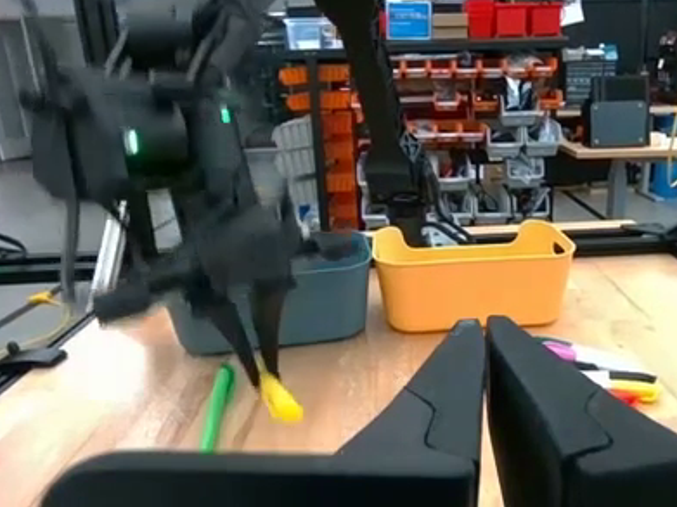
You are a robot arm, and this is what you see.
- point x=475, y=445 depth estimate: 6.0 cm
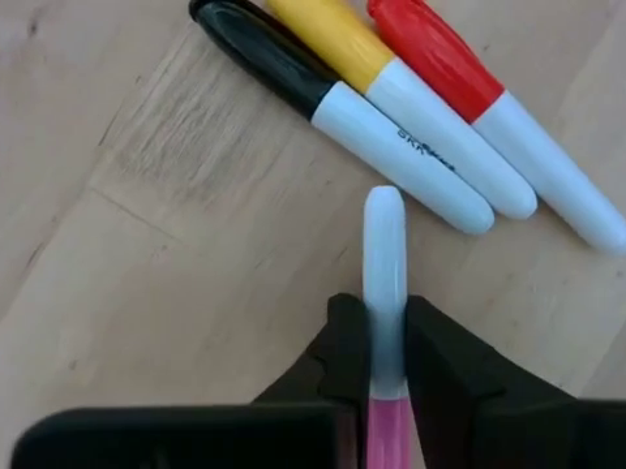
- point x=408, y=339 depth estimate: 8.8 cm
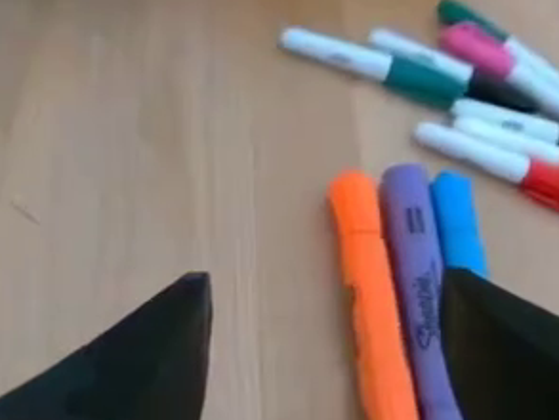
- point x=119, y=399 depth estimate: 6.3 cm
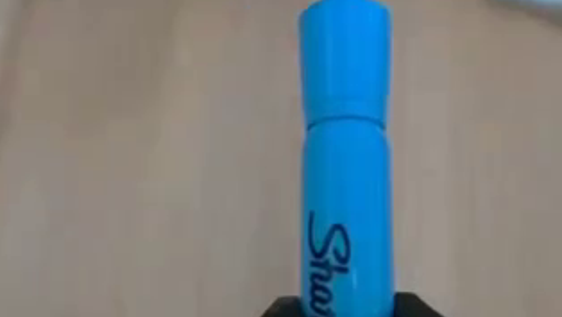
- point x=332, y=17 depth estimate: 10.9 cm
